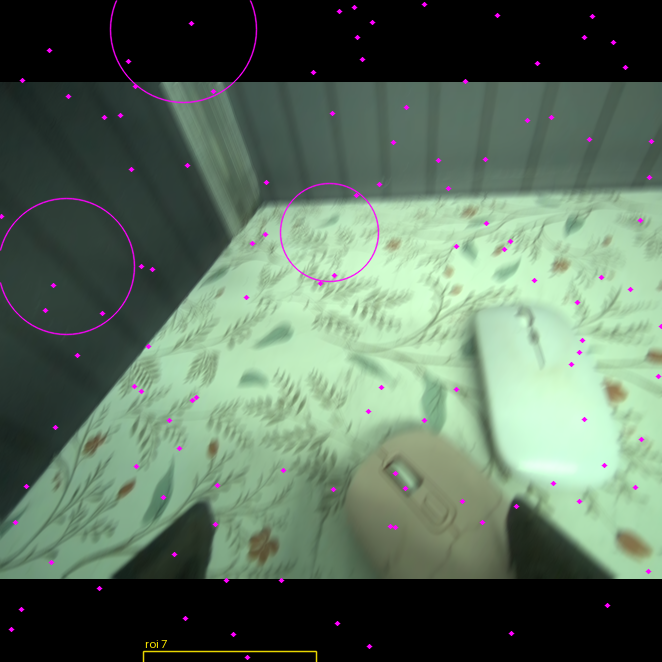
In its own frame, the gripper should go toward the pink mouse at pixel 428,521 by 3 cm to the right and 2 cm down.
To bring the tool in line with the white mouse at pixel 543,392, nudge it right.
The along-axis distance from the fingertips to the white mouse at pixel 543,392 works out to 6 cm.
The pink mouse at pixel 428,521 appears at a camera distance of 11 cm.
